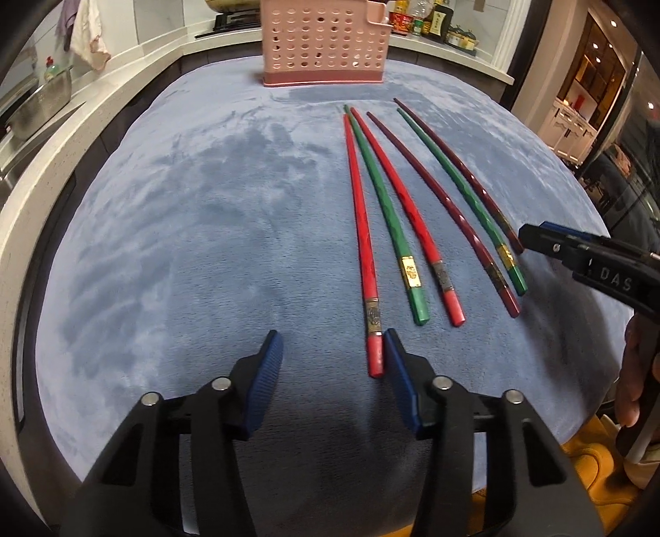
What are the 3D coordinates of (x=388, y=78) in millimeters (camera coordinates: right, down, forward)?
(95, -312, 326)

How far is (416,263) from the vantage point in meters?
0.15

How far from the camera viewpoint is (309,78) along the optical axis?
0.930ft

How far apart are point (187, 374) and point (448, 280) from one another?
151mm

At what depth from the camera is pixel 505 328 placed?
127mm

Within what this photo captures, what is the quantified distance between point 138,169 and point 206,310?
0.549 ft

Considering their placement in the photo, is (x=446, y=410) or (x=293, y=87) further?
(x=293, y=87)

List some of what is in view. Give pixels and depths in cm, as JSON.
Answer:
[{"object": "blue cloth", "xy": [206, 206], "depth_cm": 15.2}]

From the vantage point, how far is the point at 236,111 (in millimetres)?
229

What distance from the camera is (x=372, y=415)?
0.335 feet

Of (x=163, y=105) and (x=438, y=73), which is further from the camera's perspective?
(x=438, y=73)

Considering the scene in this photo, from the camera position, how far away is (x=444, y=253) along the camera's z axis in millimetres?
151

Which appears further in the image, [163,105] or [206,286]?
[163,105]

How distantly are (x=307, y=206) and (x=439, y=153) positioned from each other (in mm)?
143

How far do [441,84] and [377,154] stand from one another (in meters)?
0.34

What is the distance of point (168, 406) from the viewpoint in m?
0.07

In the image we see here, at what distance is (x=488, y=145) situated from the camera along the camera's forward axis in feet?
0.78

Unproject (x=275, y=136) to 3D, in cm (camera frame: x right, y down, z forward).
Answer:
(-4.8, -11.6, 20.0)
